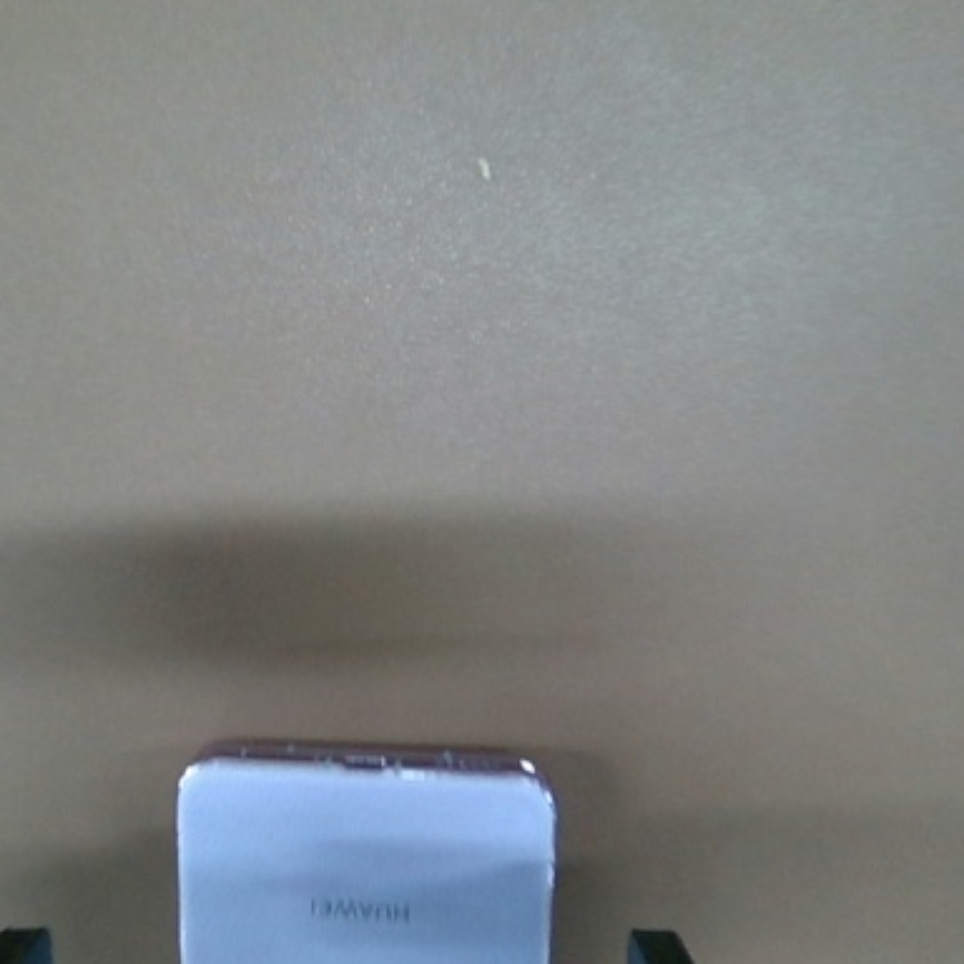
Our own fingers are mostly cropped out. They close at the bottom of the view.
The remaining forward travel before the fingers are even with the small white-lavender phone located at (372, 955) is 0.027 meters.
